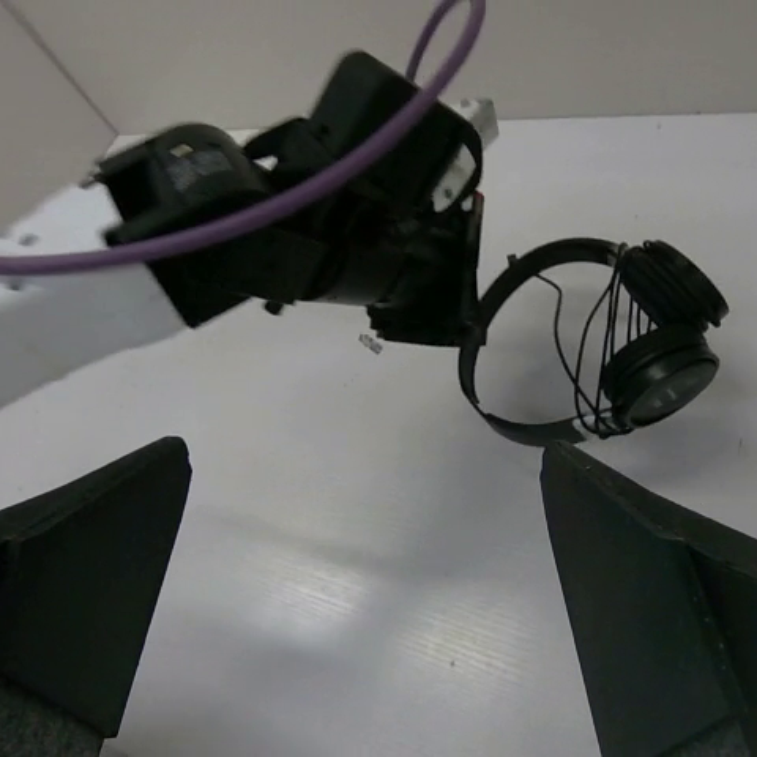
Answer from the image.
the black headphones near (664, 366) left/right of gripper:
right
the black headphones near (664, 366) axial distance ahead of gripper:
15 centimeters
